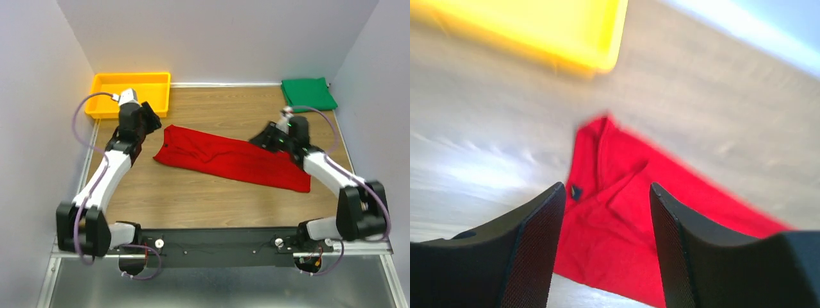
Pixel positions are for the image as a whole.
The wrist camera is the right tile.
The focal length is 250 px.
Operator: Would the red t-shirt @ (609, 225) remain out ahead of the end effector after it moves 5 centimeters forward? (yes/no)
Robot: Yes
